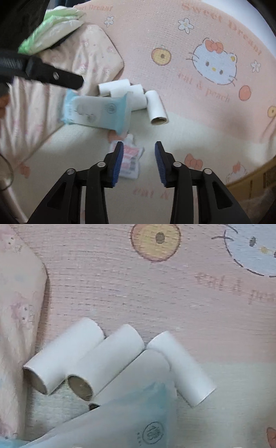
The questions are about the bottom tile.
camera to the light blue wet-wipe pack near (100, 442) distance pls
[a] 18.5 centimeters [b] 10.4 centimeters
[a]
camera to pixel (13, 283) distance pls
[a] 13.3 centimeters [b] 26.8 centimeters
[b]
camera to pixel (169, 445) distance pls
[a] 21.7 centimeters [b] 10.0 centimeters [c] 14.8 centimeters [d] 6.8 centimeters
[a]
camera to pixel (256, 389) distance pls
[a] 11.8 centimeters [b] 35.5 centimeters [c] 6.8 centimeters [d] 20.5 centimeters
[b]
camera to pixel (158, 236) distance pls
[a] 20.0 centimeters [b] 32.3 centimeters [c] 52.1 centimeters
[b]
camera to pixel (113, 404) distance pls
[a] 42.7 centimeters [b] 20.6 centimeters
[b]
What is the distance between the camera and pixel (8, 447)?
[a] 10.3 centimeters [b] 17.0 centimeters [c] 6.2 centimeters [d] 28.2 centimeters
[b]
